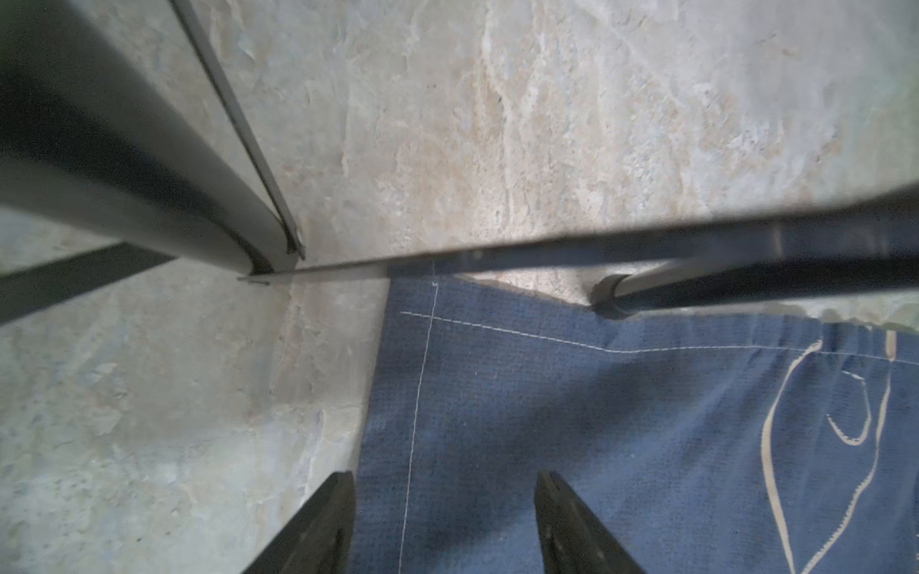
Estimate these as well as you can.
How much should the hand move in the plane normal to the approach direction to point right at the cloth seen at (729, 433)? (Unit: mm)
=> right by 145 mm / down by 48 mm
